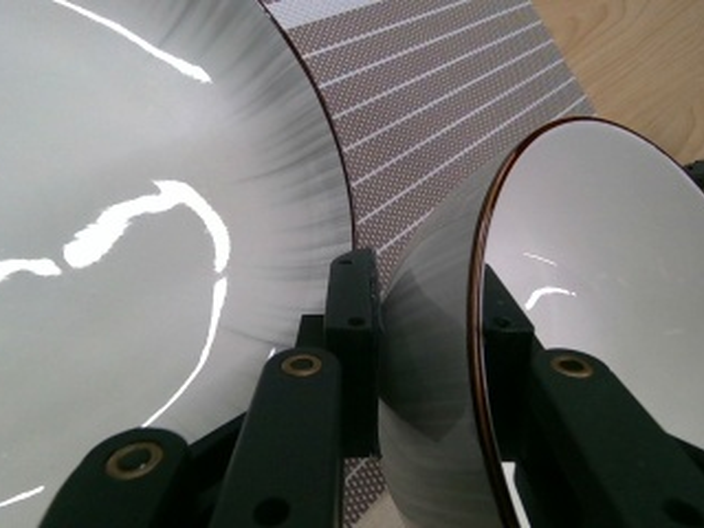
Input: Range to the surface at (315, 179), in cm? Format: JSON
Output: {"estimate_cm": 14.1}
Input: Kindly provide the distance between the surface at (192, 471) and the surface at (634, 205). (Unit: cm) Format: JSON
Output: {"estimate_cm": 15.7}
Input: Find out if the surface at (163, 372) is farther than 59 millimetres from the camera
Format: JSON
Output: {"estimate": true}
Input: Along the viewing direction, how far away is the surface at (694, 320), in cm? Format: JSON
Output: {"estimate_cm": 16.3}
